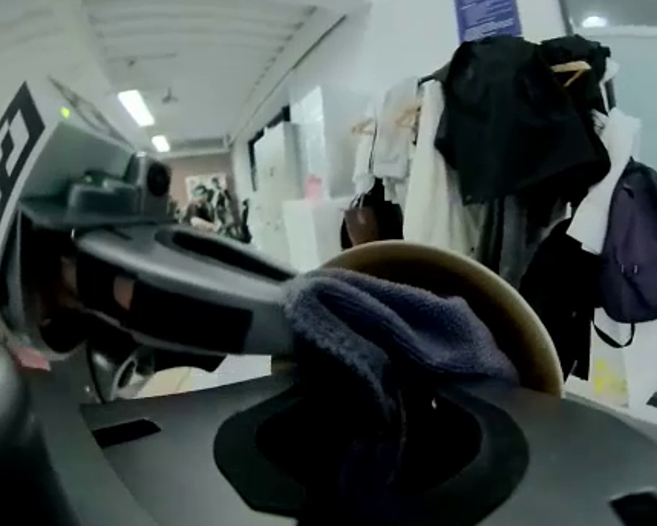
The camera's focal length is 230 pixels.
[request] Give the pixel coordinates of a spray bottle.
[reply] I can't spot any spray bottle.
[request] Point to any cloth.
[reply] (388, 325)
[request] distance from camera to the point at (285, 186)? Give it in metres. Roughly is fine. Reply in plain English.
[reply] Roughly 1.6 m.
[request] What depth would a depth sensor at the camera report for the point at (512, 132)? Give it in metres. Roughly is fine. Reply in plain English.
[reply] The point at (512, 132) sits about 0.4 m away.
